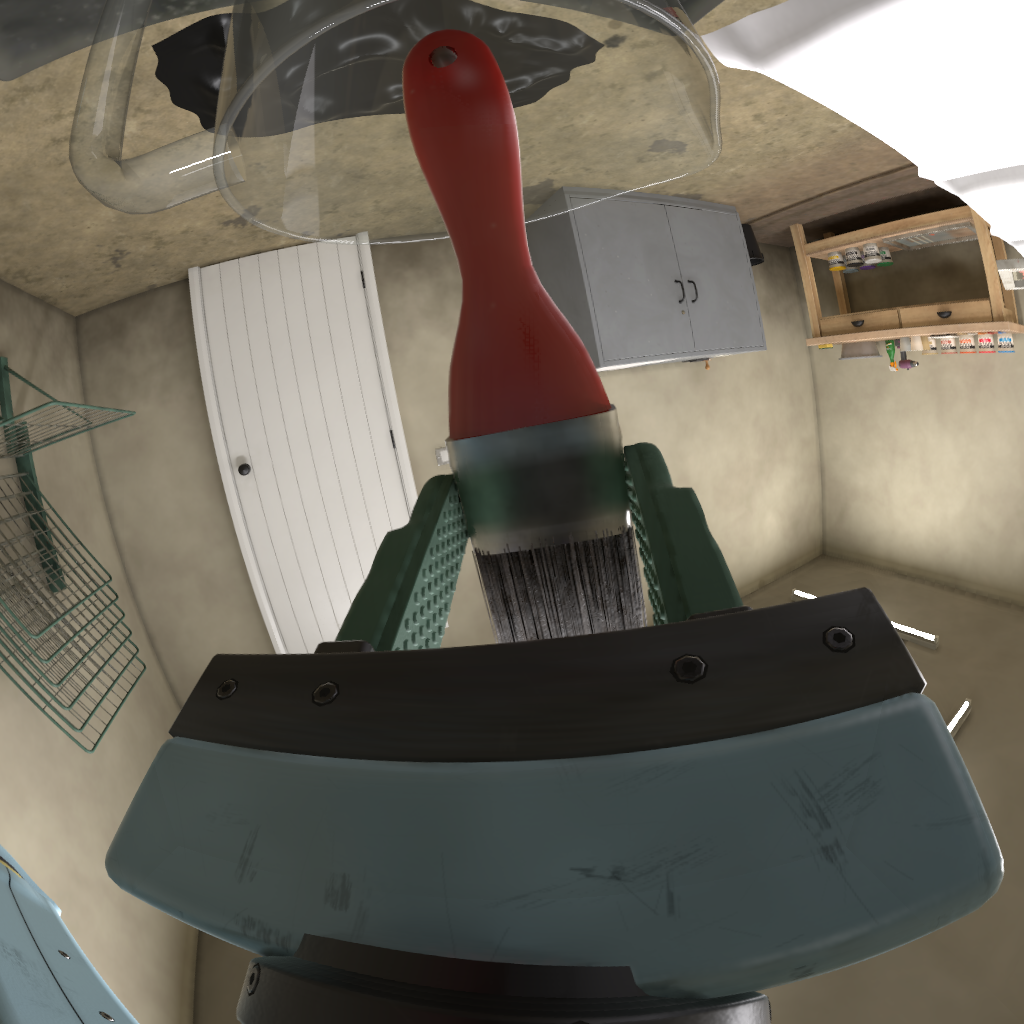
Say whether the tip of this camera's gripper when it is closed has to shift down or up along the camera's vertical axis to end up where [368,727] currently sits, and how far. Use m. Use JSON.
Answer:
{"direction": "down", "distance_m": 0.036}

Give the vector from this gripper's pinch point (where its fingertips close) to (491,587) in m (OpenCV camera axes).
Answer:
(-0.017, 0.033, 0.010)

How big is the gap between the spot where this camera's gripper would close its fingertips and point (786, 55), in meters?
0.338

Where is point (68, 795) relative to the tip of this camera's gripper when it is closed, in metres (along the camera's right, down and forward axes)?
(-1.448, 0.927, 0.792)

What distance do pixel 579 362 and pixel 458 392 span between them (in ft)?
0.116

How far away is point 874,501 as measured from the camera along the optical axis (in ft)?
10.559

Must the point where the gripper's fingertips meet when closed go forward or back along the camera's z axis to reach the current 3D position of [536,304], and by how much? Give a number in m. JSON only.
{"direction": "back", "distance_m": 0.026}

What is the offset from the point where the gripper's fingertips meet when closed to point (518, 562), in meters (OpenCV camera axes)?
(-0.008, 0.024, 0.002)

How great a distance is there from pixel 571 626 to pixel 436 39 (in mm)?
193

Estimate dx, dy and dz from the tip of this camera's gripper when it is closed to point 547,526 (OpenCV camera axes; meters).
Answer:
(0.001, 0.012, -0.006)

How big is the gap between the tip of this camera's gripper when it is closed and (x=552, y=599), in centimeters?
3.6

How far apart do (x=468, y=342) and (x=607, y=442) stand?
48mm

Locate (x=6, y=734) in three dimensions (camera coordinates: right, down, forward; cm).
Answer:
(-145.3, 64.0, 77.2)

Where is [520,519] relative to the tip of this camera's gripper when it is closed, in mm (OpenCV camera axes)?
(-7, 10, -5)

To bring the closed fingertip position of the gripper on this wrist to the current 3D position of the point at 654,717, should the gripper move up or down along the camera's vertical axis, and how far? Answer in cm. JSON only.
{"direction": "down", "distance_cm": 3.1}

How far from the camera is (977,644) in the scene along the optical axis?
196.7cm

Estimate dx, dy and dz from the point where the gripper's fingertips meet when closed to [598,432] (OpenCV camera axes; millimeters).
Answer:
(14, -14, -17)

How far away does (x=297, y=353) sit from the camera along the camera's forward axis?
206.5 cm

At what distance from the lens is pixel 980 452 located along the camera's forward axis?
2.249 m

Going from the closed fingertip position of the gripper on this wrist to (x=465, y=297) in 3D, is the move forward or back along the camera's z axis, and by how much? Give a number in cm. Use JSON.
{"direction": "back", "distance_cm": 2.4}
